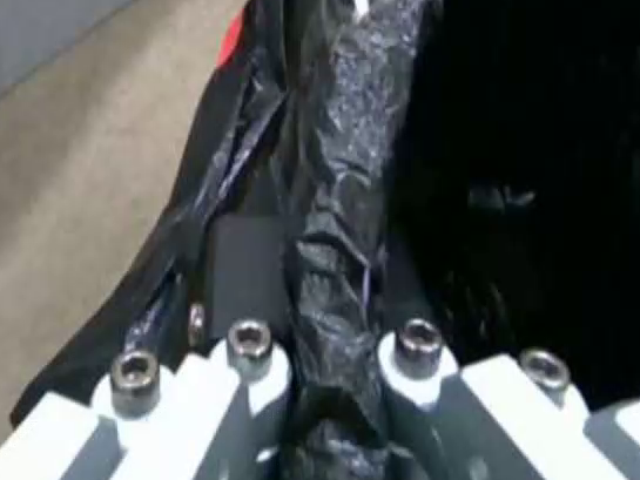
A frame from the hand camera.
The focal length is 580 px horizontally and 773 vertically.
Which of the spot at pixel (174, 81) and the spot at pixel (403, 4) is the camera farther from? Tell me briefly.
The spot at pixel (174, 81).
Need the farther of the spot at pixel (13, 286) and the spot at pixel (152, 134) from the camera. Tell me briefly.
It's the spot at pixel (152, 134).
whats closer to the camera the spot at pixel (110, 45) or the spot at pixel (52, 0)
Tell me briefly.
The spot at pixel (52, 0) sits closer.
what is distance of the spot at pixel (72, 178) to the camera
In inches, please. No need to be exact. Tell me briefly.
The spot at pixel (72, 178) sits about 21 in away.
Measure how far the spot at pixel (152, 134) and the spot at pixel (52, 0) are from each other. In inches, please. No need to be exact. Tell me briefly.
Close to 5 in.
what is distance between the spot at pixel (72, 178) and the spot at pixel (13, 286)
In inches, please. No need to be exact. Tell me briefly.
4 in or so.
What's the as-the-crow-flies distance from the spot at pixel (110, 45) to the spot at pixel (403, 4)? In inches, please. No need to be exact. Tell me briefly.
22 in
